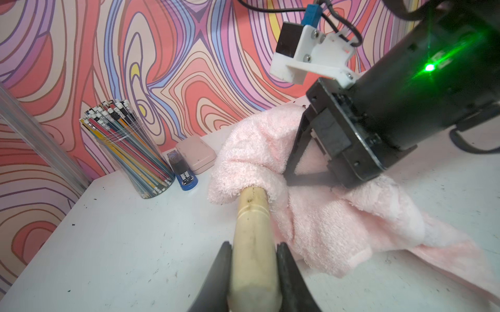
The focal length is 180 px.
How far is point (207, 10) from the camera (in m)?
0.49
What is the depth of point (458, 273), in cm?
15.2
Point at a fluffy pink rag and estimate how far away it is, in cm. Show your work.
Position in the image: (336, 224)
Opposite edges: (329, 273), (390, 178)
Apparent size = √((390 - 329)² + (273 - 178)²) = 113 px
Actual size ≈ 8.5 cm
Depth = focal length · actual size / apparent size = 180 · 8.5 / 113 = 13.5 cm
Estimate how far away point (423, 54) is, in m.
0.09
